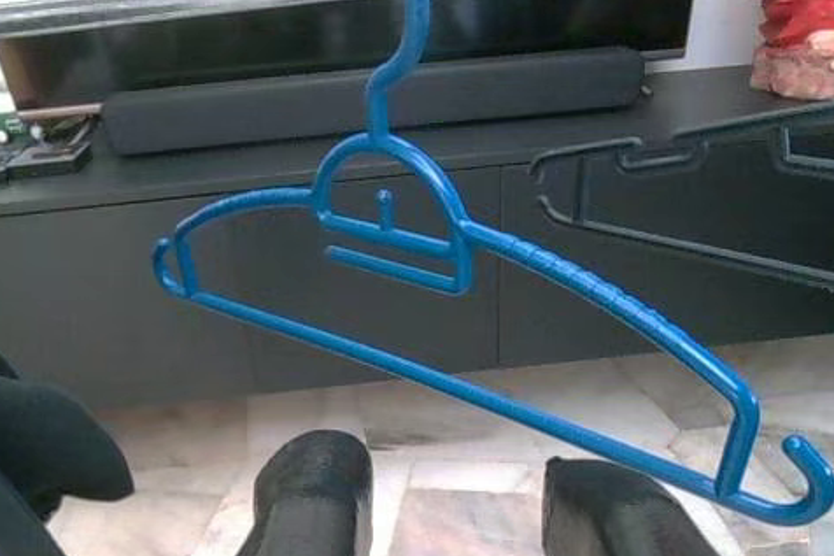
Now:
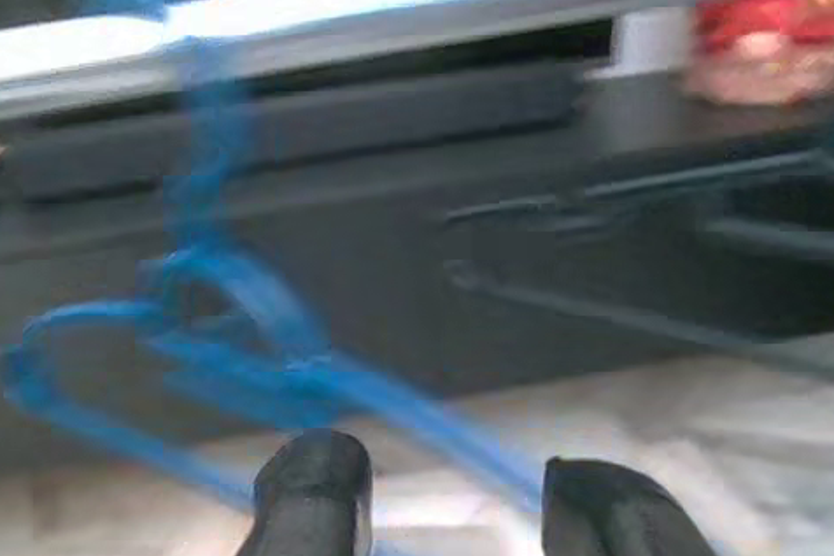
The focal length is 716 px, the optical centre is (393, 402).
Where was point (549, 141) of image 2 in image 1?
[615, 123]
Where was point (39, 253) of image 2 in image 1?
[133, 200]
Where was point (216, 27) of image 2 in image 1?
out of view
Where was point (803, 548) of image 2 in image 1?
out of view
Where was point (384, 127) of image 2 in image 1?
[458, 102]
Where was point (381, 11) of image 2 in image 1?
out of view
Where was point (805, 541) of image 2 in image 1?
out of view
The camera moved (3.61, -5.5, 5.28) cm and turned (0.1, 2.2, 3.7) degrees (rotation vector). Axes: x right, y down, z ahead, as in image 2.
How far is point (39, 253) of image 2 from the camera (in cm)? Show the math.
In image 1: (133, 200)
Lens distortion: small
Without the rotation = (133, 200) rotated by (-0.1, -2.2, -3.7) degrees = (89, 217)
Parallax in x = 89 - 39 = 50 px
Pixels from centre = 89 - 393 = -304 px
Depth = (focal length · move right - pixels from centre · move ahead) / parallax = (716 · 3.61 - (-304) · 5.28) / 50 = (2584.76 - (-1605.12)) / 50 = 4189.88 / 50 = 83.8 cm
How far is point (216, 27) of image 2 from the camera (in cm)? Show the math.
In image 1: out of view, so can't triangulate
Estimated depth ≈ 19.6 cm
